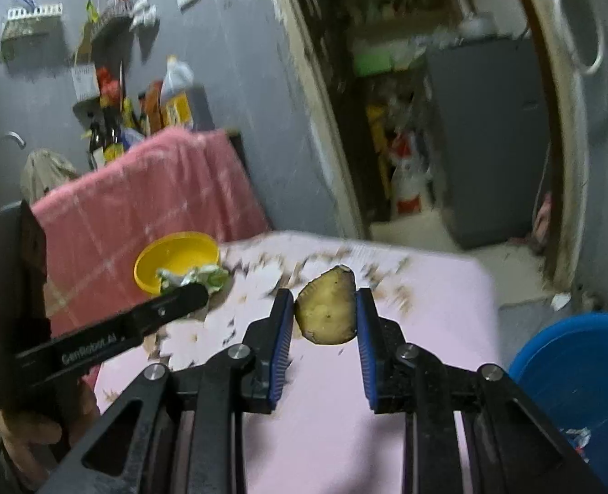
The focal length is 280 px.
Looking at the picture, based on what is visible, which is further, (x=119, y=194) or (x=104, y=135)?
(x=104, y=135)

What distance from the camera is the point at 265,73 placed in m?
0.640

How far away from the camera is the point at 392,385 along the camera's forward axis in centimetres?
7.1

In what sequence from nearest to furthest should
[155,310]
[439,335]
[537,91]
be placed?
[155,310] → [439,335] → [537,91]

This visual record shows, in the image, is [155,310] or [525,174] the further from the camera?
[525,174]

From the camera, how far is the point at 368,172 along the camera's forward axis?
1.509 meters

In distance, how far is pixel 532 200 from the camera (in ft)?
2.850

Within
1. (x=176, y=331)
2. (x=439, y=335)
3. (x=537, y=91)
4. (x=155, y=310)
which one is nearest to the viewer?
(x=155, y=310)

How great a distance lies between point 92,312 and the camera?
32.7cm

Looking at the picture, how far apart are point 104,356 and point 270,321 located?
0.085 meters

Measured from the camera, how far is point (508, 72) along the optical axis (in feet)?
2.236

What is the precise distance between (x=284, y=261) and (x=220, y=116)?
565mm

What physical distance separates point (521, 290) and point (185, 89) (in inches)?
48.36

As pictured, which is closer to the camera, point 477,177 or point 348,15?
point 477,177

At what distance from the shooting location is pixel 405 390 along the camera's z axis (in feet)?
0.226

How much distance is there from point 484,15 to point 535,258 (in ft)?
3.478

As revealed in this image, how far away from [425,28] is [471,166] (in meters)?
1.272

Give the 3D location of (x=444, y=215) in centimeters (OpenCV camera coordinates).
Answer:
(71.1, -15.4, 129.2)

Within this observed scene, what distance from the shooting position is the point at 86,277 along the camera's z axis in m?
0.325

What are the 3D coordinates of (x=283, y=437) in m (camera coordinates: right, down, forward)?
(-0.019, 0.160, 0.196)

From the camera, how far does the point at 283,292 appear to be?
0.388ft

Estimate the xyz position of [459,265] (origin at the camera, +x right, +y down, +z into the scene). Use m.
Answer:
(0.204, 0.026, 0.330)

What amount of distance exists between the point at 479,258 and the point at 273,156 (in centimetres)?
93.1
